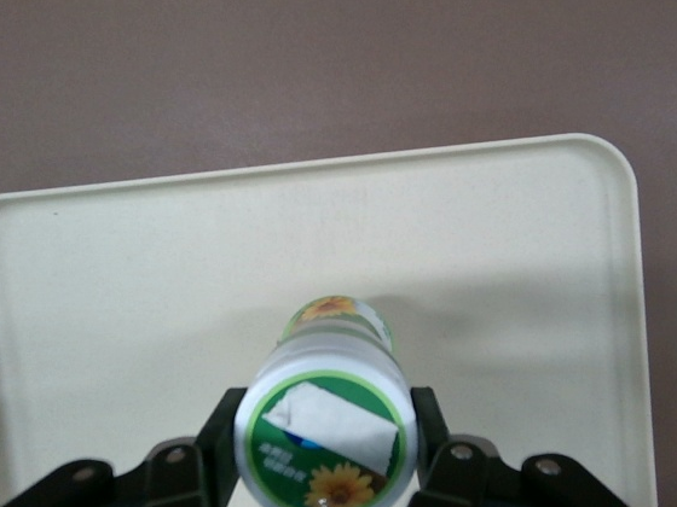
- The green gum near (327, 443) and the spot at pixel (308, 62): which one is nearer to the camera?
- the green gum near (327, 443)
